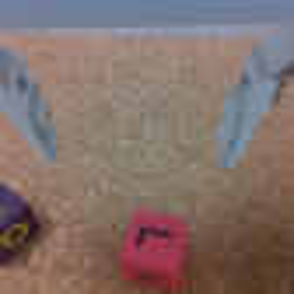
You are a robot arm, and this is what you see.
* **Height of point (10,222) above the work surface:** 3.2 centimetres.
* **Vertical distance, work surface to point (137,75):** 0.0 centimetres.
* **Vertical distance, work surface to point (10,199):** 3.6 centimetres.
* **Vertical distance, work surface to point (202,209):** 0.0 centimetres.
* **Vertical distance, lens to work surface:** 23.9 centimetres.
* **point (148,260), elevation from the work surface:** 3.4 centimetres.
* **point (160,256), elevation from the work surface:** 3.4 centimetres.
